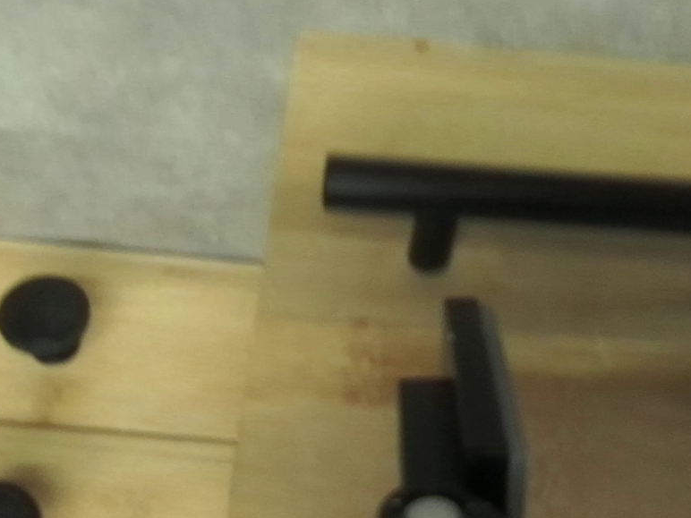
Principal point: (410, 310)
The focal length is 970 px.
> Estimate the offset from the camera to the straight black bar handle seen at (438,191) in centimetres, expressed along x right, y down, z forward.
0.6, -2.6, 20.7
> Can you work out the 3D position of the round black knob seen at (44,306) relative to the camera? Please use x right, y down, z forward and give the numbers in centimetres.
-12.6, -0.3, 33.1
